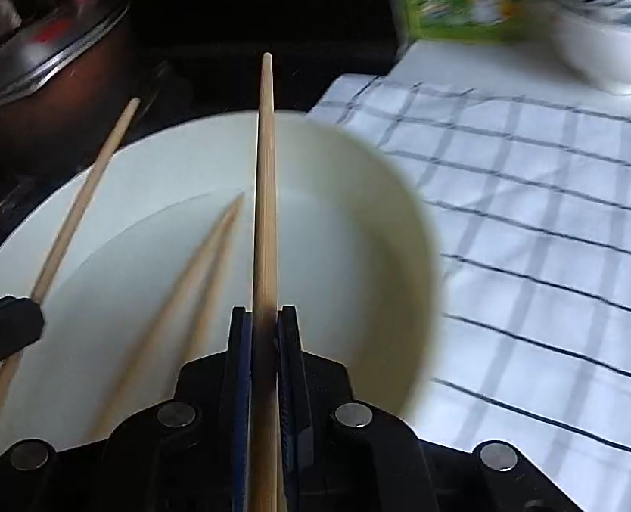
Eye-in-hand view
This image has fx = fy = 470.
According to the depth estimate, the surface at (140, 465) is 65 mm from the camera.
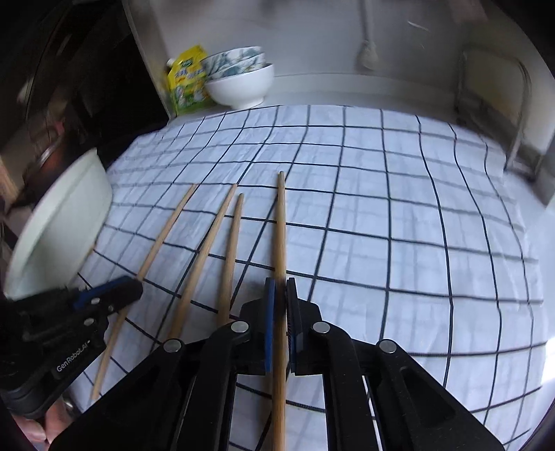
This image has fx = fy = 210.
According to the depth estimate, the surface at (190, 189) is 213 mm from the camera.
